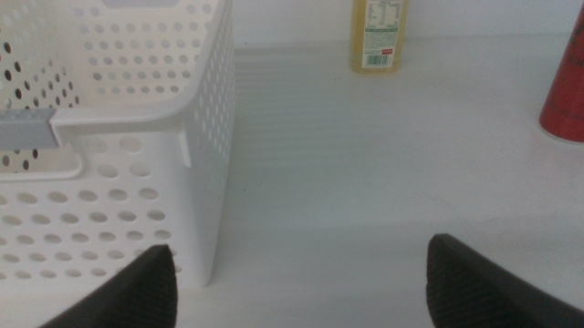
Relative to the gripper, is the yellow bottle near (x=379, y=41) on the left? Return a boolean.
False
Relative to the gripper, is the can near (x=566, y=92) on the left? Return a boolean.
False
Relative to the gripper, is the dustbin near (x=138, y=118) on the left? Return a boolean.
True
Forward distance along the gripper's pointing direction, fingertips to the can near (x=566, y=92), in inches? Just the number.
10.5
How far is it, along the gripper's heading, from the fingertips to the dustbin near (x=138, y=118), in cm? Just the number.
7.1
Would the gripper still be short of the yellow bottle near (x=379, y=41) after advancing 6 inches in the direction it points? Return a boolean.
True
